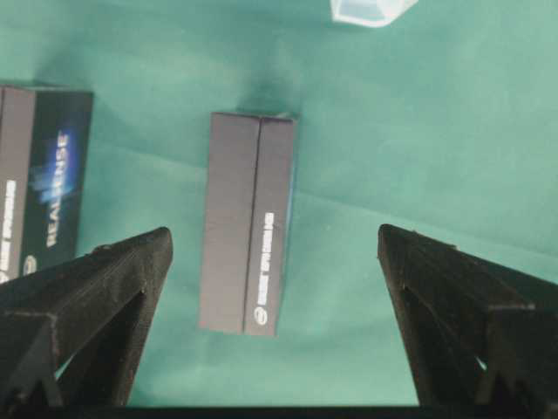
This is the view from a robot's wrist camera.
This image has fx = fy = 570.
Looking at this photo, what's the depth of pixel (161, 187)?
44.3 centimeters
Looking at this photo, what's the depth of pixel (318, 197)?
43.6 centimeters
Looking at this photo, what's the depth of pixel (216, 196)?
35.0 centimeters
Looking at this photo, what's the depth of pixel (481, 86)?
41.0 centimeters
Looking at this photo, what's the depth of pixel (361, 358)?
46.1 centimeters
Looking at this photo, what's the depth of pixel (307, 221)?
44.1 centimeters
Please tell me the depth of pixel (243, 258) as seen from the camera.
35.6 centimeters
